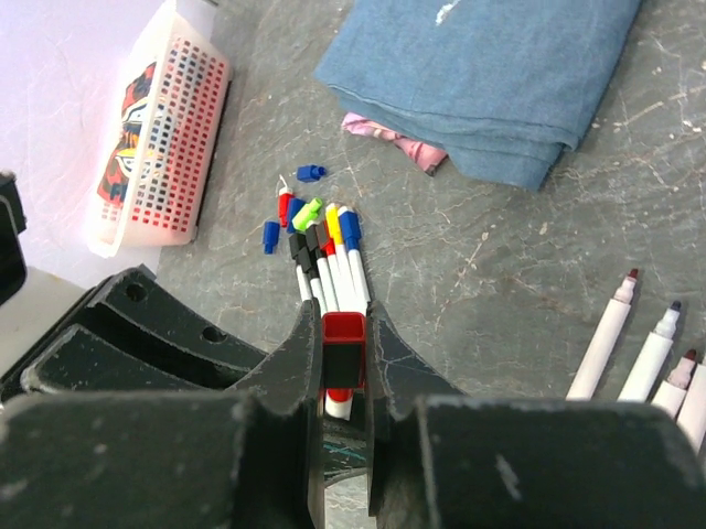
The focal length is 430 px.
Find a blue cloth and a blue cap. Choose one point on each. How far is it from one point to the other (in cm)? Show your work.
Blue cloth: at (493, 82), depth ≈ 24.2 cm
Blue cap: at (270, 231), depth ≈ 44.0 cm
Gap in the image plane ≈ 17.7 cm
Depth gap = 44.0 - 24.2 = 19.8 cm
Straight-line distance = sqrt(gap in the image plane^2 + depth gap^2) = sqrt(17.7^2 + 19.8^2) = 26.6 cm
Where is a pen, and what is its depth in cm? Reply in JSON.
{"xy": [611, 322], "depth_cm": 19.9}
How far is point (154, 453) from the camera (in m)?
0.032
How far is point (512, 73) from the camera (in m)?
0.235
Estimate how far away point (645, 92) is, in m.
0.213
